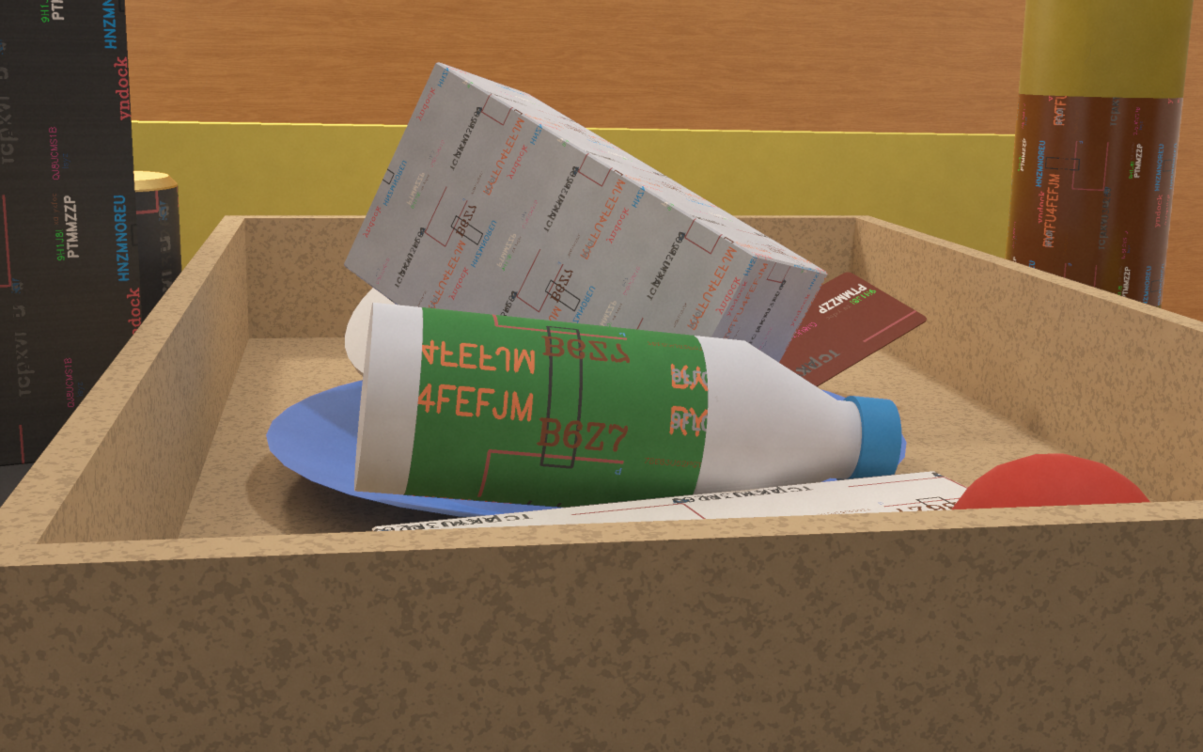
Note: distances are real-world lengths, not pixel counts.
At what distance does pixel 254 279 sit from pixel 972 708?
61.8cm

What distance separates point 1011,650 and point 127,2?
346.5 centimetres

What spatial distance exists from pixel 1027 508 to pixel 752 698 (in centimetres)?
7.6

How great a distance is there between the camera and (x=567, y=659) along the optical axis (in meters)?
0.295

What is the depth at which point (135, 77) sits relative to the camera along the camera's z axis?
3.452 meters

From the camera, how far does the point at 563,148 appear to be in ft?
1.778

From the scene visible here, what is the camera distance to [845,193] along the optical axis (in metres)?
1.034

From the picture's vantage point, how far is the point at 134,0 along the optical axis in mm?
3415

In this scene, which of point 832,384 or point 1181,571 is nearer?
point 1181,571

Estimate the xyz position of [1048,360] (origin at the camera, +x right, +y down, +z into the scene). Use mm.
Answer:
(205, -7, 653)

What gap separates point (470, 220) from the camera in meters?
0.564

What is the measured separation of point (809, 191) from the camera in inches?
40.64

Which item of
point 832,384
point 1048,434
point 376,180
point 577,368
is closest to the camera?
point 577,368

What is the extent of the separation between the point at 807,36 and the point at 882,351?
337.8 centimetres

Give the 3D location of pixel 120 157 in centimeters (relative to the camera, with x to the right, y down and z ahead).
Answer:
(-19.9, -9.1, 59.0)

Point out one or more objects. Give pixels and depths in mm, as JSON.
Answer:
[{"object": "box", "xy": [564, 228], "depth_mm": 540}, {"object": "card", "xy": [846, 328], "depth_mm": 690}]

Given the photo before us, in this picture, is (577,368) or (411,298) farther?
(411,298)

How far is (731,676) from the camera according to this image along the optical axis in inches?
11.88
